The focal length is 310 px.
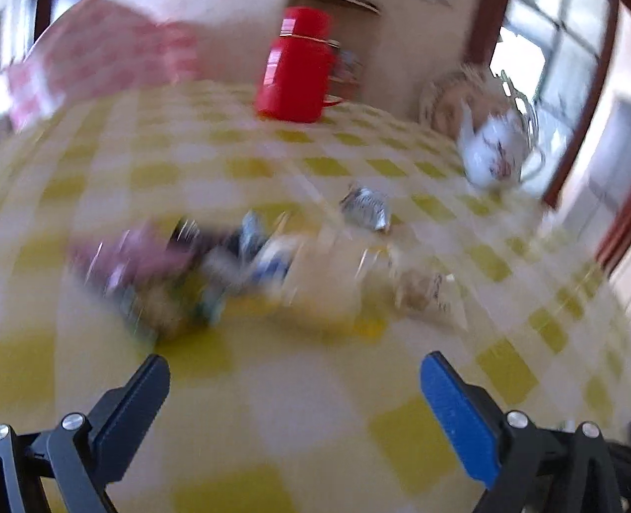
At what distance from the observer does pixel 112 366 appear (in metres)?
0.14

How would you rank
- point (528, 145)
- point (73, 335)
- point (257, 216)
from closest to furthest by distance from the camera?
1. point (73, 335)
2. point (257, 216)
3. point (528, 145)

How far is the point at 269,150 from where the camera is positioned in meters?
0.41

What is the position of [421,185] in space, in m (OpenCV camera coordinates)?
(0.165, -0.110, 0.447)

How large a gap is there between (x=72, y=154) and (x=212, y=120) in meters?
0.25

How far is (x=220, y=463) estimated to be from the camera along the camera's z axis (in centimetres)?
12.0

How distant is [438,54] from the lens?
3.557 ft

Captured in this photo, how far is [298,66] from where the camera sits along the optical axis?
1.601 ft

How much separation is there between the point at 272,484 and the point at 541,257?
0.48 m

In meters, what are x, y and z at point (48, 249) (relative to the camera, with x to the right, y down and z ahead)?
(-0.226, -0.009, 0.187)

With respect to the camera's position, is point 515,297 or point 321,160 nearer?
point 515,297

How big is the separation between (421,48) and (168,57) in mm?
1077

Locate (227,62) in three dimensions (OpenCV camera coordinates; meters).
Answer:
(-0.343, -0.800, 1.031)

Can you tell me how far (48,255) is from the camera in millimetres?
182

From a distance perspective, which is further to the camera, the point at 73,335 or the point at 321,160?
the point at 321,160

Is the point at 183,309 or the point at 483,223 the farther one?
the point at 483,223

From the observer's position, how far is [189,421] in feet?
0.43

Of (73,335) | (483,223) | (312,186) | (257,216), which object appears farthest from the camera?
(483,223)

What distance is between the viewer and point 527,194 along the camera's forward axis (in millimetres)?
651

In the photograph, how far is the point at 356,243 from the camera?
207 millimetres

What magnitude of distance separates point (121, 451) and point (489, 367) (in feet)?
0.81

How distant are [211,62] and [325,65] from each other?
0.82 m
